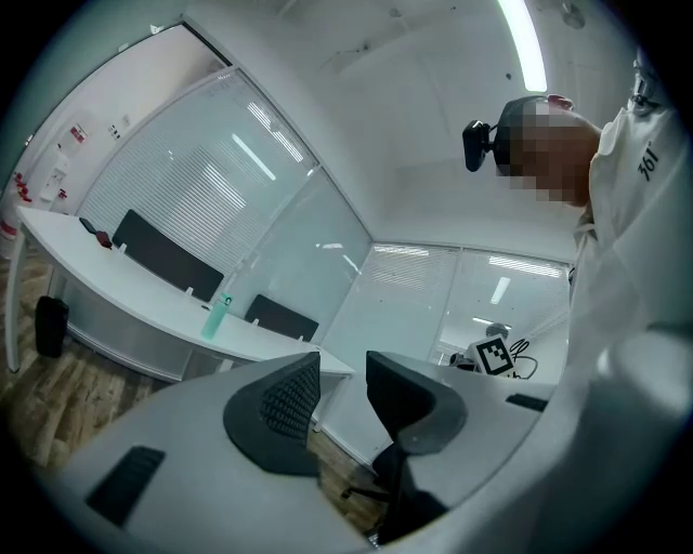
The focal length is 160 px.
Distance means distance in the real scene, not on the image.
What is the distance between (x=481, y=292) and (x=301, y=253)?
1.76m

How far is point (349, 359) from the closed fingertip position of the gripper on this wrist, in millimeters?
1755

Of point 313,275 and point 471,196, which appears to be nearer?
point 313,275

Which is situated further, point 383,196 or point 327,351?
point 383,196

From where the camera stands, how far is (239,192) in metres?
1.04

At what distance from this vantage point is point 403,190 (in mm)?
2642

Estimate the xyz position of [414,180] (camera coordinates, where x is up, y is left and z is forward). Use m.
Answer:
(1.729, -1.248, 2.626)

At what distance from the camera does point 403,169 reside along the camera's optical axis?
264.2cm

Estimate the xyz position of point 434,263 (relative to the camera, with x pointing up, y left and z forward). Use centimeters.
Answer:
(12.0, -98.4, 168.0)

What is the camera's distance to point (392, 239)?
7.065 feet

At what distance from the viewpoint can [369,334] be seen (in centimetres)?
166.9

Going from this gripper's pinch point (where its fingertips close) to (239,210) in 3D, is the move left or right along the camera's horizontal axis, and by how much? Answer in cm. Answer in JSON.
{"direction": "left", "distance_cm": 81.5}

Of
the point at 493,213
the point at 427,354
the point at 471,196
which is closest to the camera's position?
the point at 427,354

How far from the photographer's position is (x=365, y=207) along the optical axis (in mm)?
2097

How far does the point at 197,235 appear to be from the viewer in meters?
0.88

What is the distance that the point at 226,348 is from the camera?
61.6 centimetres

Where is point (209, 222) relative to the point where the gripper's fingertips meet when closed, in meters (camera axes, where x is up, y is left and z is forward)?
(0.421, 0.970, 0.818)

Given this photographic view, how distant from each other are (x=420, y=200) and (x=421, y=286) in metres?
1.49

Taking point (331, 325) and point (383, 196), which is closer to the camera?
point (331, 325)

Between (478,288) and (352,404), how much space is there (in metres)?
1.66

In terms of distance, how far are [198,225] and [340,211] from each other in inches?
54.80

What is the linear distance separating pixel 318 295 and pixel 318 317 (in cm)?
26.0

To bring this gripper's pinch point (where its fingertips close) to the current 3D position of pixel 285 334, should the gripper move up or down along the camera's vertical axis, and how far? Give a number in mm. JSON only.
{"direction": "down", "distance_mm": 542}

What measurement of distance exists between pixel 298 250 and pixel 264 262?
13.47 inches

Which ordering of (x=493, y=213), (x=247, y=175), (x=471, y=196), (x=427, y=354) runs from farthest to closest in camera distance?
(x=471, y=196) > (x=493, y=213) > (x=427, y=354) > (x=247, y=175)

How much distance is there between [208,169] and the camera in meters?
0.83

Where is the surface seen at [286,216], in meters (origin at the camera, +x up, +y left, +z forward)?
(0.513, 0.531, 1.366)
